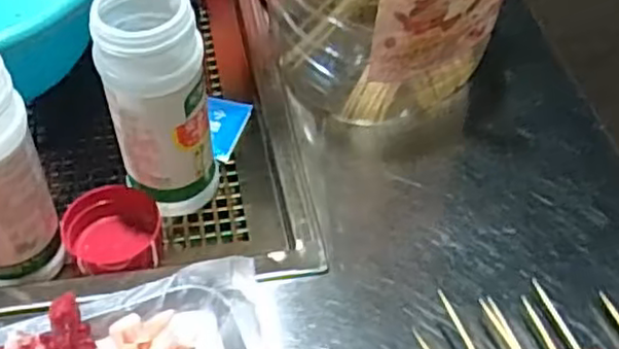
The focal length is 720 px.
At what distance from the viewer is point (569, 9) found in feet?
5.121

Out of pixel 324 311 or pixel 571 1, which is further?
pixel 571 1

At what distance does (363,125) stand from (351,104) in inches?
0.73

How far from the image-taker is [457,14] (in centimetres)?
48.2

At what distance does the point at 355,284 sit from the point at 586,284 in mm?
146

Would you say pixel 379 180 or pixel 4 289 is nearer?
pixel 4 289

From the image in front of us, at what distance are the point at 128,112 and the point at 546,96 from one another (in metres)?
0.320

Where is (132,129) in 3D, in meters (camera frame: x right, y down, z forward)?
(-0.111, -0.028, 0.442)

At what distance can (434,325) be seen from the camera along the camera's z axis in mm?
436

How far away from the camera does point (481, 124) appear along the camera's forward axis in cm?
54.9

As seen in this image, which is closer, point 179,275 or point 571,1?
point 179,275

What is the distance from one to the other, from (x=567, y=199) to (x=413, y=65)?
0.456 feet

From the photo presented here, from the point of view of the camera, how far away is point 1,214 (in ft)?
1.319

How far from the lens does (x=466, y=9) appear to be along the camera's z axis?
0.484 meters

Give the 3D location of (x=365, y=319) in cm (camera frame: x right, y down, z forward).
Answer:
(3.3, 8.8, 43.7)

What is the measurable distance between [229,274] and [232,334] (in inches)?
1.39

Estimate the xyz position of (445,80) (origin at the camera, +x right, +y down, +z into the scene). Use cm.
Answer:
(10.1, -6.9, 55.4)

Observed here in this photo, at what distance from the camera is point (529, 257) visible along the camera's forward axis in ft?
1.562

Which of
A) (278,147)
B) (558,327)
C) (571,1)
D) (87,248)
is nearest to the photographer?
(558,327)

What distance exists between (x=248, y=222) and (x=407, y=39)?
6.40 inches

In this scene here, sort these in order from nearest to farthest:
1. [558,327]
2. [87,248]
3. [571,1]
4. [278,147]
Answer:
[558,327] < [87,248] < [278,147] < [571,1]

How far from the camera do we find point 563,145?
0.540 metres

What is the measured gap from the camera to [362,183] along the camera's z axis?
0.518 m
